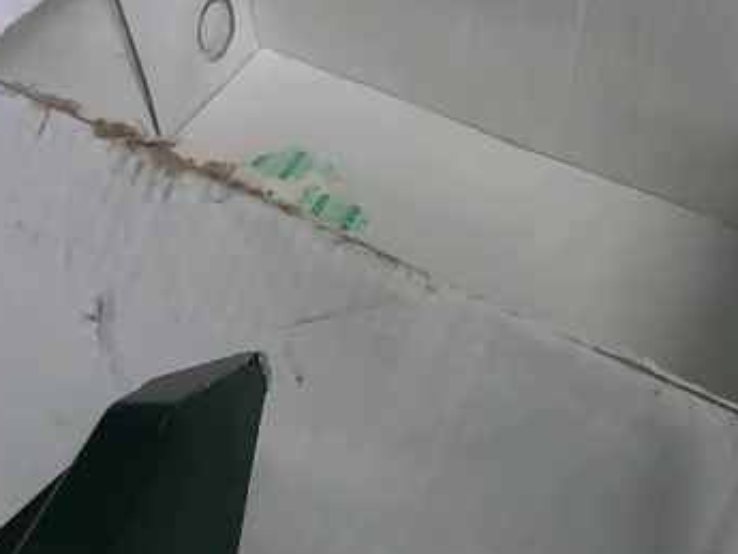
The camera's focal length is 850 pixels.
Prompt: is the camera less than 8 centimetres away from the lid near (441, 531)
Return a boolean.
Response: false

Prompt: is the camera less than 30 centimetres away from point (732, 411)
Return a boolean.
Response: true

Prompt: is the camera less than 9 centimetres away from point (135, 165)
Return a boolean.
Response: false

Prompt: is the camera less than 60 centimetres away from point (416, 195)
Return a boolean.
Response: true

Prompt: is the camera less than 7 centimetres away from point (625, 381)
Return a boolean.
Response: false

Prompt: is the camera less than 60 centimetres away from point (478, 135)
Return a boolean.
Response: true

